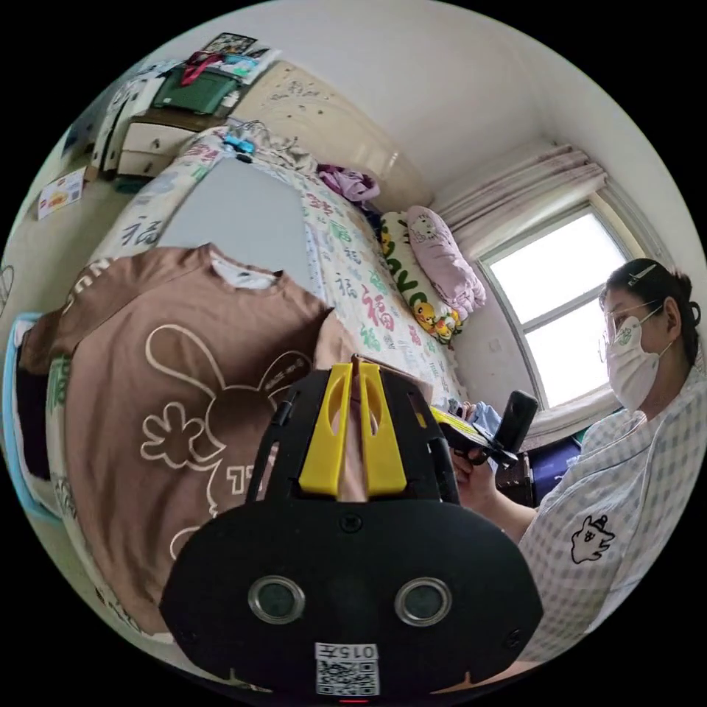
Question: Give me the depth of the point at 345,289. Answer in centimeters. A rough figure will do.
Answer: 62cm

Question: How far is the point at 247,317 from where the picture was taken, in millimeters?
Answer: 329mm

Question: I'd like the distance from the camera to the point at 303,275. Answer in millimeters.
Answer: 496mm

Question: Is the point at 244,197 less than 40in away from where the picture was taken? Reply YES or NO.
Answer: YES

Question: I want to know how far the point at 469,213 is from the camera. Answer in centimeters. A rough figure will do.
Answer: 119cm

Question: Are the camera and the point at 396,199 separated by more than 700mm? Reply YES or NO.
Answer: YES

